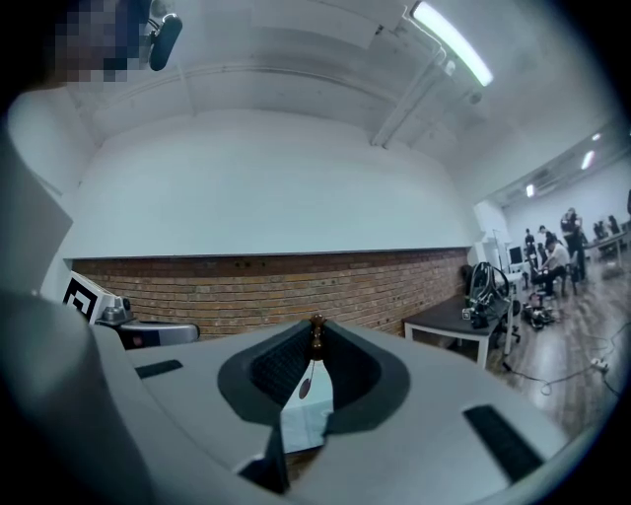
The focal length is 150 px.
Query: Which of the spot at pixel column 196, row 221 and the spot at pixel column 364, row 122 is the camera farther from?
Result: the spot at pixel column 364, row 122
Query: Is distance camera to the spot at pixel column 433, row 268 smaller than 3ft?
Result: no
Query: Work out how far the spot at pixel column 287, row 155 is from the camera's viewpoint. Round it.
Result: 4ft
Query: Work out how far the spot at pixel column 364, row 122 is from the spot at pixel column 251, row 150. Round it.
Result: 5ft
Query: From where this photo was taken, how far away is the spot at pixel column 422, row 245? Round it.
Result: 4ft
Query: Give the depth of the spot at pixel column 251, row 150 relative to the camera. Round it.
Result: 4ft
